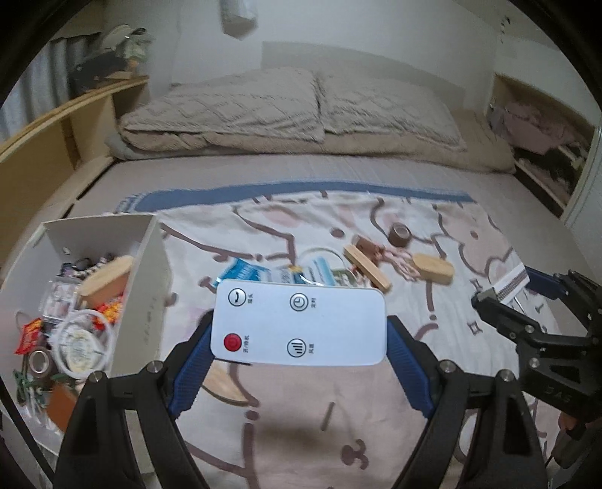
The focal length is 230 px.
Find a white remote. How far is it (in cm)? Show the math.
Location: (262, 321)
Edge pixels: (297, 365), (302, 285)
Apparent span = √((302 − 297)² + (365 − 285)²) = 80 px
True span ≈ 3.8 cm
Depth = focal length × true span / apparent span = 230 × 3.8 / 80 = 10.9 cm
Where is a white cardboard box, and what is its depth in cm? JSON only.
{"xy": [134, 235], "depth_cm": 27.1}
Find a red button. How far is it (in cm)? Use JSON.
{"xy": [233, 342], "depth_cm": 9.9}
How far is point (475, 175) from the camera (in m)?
0.740
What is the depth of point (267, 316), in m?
0.105
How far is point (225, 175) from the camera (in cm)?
56.6
